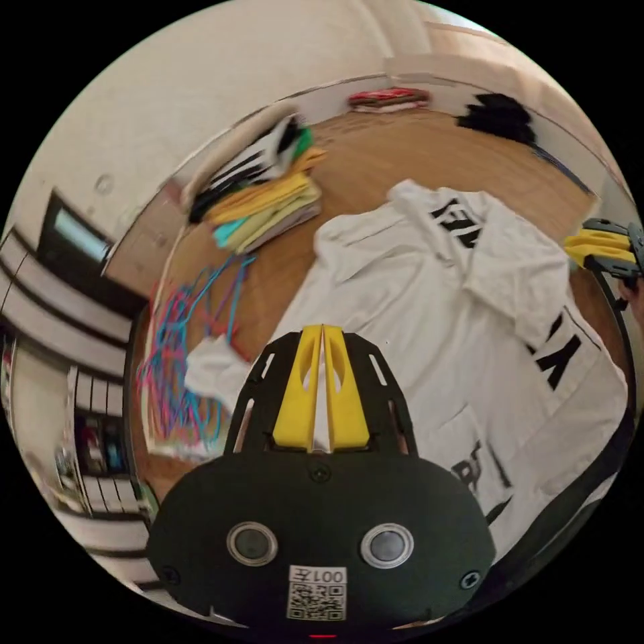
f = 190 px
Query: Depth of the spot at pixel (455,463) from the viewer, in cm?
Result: 16 cm.
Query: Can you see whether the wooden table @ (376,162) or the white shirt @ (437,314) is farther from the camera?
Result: The wooden table.
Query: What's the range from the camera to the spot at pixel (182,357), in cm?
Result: 38 cm.
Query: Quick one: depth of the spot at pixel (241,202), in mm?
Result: 327 mm.
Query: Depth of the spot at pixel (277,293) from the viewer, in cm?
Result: 36 cm.
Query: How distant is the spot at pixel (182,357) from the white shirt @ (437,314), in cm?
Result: 53 cm.
